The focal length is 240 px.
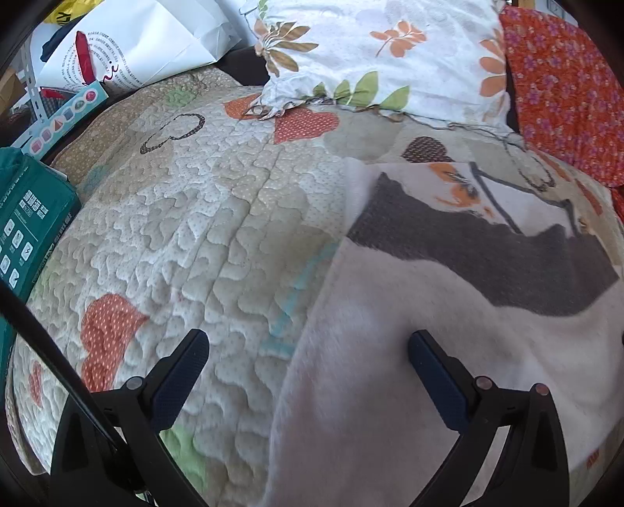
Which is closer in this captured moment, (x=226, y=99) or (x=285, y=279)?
(x=285, y=279)

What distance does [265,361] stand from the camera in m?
0.128

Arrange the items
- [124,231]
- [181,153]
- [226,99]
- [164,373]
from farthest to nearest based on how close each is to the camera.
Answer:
1. [226,99]
2. [181,153]
3. [124,231]
4. [164,373]

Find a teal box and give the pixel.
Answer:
(27, 218)

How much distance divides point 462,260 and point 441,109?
0.259 meters

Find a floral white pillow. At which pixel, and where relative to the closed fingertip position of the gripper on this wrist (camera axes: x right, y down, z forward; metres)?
(371, 59), offset (0.084, -0.307, 0.098)

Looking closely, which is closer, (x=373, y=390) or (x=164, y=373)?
(x=164, y=373)

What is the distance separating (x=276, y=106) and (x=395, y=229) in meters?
0.246

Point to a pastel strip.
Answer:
(62,121)

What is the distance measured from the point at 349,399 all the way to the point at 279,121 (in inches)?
12.05

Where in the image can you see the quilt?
(187,218)

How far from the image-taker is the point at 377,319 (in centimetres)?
11.4

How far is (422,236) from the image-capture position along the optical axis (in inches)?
5.82

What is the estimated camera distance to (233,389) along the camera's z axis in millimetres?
117

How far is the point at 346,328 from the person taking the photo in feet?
0.374

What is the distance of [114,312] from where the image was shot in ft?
0.456

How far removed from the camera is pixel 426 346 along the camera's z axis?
89 millimetres

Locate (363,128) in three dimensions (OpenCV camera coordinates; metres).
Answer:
(0.068, -0.164, 0.258)

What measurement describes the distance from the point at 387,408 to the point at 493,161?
0.314m

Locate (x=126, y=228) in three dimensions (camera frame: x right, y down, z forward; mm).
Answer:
(-179, -32, 184)

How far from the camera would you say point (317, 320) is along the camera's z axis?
0.117 metres
